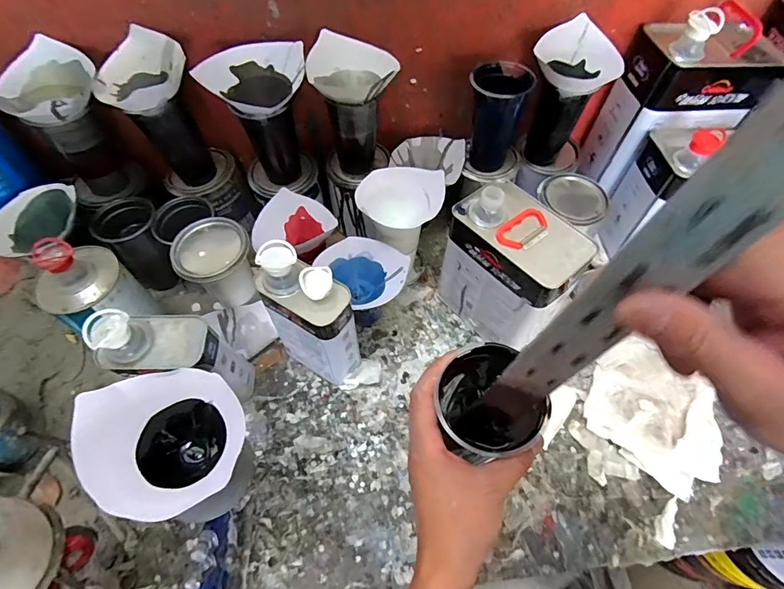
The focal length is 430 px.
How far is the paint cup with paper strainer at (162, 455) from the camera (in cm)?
37.5
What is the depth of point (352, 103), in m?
0.561
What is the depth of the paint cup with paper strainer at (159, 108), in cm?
59.6
